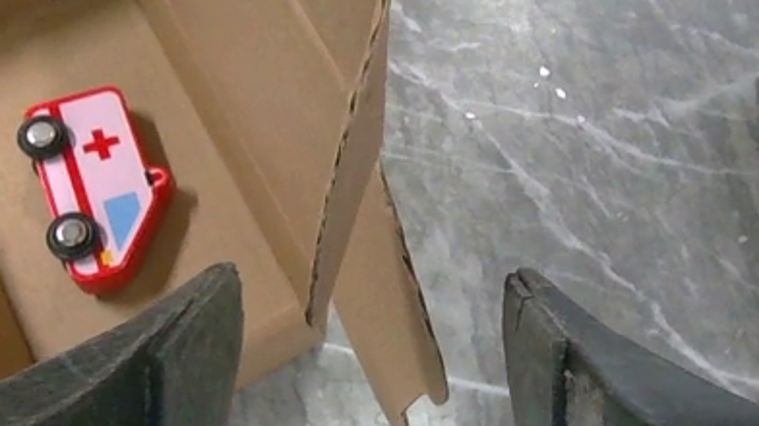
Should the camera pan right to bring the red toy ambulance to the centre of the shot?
no
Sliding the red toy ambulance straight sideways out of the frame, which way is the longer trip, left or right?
right
